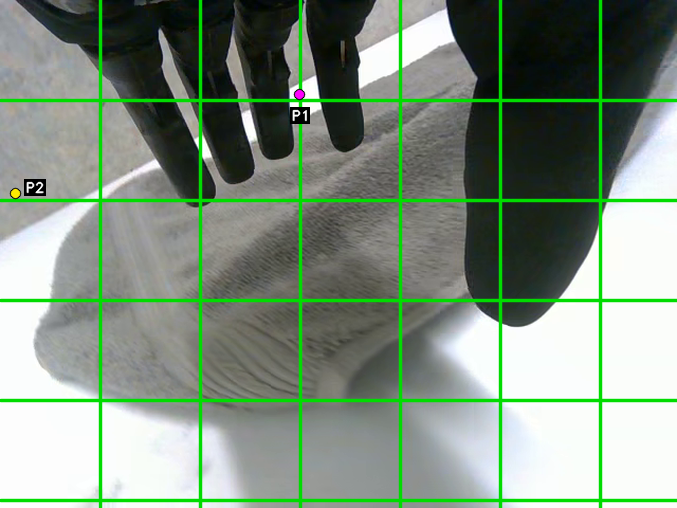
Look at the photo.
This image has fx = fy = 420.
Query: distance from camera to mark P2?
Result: 58.4 cm
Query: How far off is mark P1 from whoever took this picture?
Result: 67.1 cm
